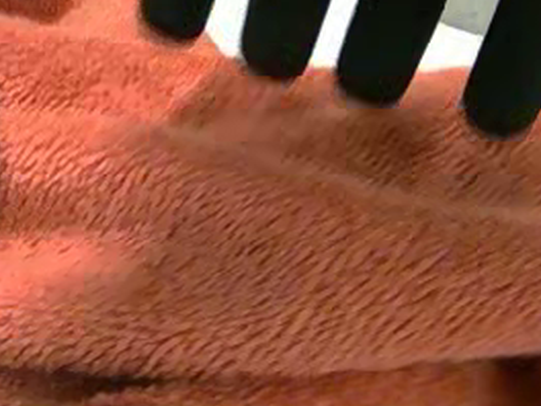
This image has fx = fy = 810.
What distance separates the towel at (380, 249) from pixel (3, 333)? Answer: 66 millimetres
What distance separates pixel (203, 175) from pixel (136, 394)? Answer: 40 millimetres
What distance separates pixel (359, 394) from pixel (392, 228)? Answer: 31 millimetres
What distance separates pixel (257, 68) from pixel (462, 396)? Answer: 74 millimetres
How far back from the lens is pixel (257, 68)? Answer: 161 millimetres
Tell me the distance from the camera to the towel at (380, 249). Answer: 140 millimetres
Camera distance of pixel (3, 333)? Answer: 134 millimetres
